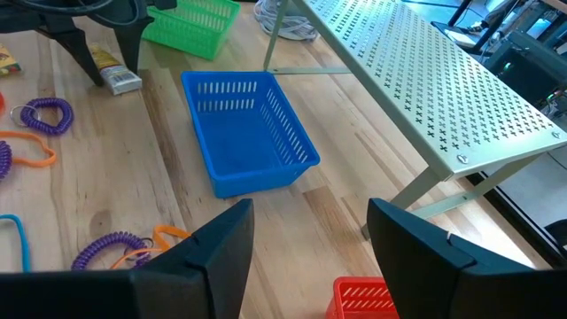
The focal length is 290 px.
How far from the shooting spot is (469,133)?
25.9 centimetres

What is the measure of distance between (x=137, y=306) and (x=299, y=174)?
0.896 ft

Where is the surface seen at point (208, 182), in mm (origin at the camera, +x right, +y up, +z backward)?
(-87, -26, -308)

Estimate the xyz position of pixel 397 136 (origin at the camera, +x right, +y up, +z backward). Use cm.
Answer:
(17.2, 3.5, -45.9)

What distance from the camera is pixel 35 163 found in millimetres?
264

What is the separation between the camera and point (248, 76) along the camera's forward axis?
361 millimetres

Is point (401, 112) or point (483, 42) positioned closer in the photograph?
point (401, 112)

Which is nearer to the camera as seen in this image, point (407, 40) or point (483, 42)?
point (407, 40)

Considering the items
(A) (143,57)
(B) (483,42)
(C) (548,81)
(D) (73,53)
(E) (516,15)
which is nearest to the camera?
(D) (73,53)

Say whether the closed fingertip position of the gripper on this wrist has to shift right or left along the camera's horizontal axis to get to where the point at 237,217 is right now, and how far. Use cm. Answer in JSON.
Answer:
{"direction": "left", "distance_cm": 2.6}

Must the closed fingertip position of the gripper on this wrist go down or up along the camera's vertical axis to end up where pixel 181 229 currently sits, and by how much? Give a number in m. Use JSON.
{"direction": "down", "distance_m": 0.047}

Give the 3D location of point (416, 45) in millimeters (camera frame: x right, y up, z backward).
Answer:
(161, 144, -361)

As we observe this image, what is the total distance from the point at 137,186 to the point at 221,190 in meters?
0.08

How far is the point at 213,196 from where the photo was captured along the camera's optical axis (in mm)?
300

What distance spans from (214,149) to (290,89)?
0.18 meters

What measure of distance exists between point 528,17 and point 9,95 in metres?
3.54

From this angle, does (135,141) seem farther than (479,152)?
Yes

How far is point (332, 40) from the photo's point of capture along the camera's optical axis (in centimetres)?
31.1

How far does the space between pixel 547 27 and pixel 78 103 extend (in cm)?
346.4

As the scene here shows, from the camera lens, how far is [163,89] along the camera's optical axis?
1.238 feet

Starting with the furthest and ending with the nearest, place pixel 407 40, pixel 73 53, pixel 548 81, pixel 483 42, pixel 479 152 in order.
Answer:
pixel 483 42
pixel 548 81
pixel 407 40
pixel 73 53
pixel 479 152

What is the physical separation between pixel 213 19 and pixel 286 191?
1.159 feet

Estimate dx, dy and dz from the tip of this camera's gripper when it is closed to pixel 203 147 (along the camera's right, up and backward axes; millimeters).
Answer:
(-90, 29, -156)

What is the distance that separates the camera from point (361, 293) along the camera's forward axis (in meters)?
0.24

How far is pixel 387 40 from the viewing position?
0.34 m

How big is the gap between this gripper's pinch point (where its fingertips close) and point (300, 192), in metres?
0.23

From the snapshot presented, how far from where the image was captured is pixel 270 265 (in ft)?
0.89
